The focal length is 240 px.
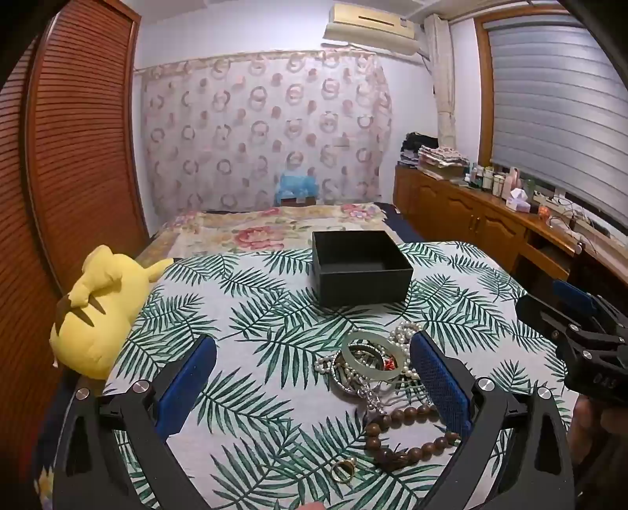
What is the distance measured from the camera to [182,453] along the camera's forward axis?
0.146 meters

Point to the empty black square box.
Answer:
(359,267)

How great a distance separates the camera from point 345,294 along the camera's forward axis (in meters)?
0.317

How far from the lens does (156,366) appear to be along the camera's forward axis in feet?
0.747

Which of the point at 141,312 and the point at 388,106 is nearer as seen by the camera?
the point at 141,312

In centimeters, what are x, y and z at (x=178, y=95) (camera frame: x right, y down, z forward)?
(-118.2, -149.5, 146.2)

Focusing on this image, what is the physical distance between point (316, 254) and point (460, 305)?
23.7 cm

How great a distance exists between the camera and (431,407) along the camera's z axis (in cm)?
18.6

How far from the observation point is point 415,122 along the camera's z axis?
6.315 ft

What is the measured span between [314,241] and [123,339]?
538mm

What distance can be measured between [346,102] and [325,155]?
55.3 centimetres

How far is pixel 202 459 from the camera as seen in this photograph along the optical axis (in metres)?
0.146

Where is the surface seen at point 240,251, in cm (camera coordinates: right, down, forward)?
(-33.7, -7.3, 107.3)

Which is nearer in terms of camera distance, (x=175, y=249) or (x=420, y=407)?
(x=420, y=407)

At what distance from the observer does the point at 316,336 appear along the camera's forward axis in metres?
0.285

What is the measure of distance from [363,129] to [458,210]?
1.135 m

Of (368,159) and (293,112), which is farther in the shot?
(368,159)

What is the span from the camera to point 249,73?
59.81 inches
